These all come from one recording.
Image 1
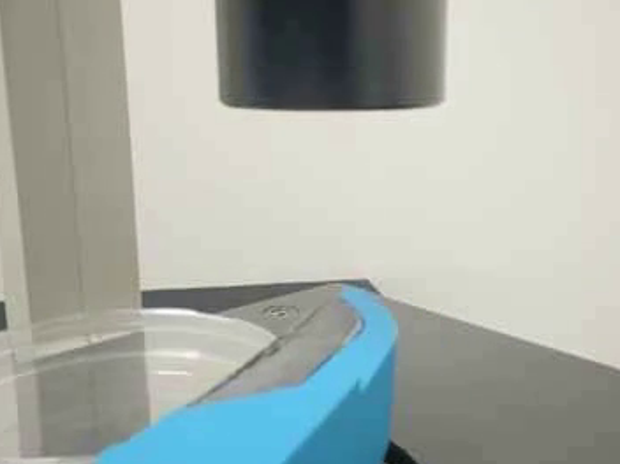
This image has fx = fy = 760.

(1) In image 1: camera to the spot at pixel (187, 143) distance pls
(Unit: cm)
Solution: 82
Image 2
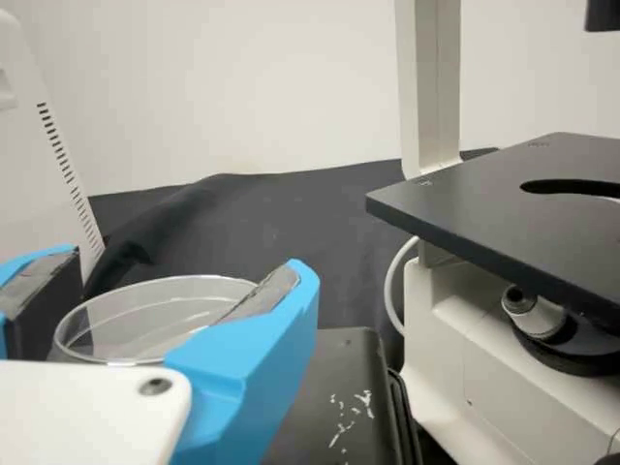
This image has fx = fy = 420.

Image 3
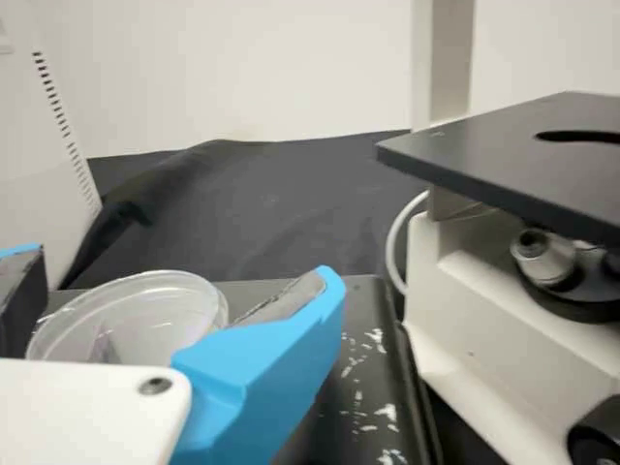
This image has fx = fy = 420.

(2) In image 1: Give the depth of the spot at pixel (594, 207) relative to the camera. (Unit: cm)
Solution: 56
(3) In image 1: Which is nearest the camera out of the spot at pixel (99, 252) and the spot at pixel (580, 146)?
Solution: spot at pixel (99, 252)
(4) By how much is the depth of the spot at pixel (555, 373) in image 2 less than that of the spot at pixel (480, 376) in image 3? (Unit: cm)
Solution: 6
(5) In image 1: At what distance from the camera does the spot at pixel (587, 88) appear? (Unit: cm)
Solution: 56
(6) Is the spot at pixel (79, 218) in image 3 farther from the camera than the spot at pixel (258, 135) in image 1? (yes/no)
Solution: no
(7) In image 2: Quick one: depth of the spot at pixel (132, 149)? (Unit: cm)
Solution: 100
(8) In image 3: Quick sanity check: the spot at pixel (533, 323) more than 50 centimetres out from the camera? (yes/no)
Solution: no
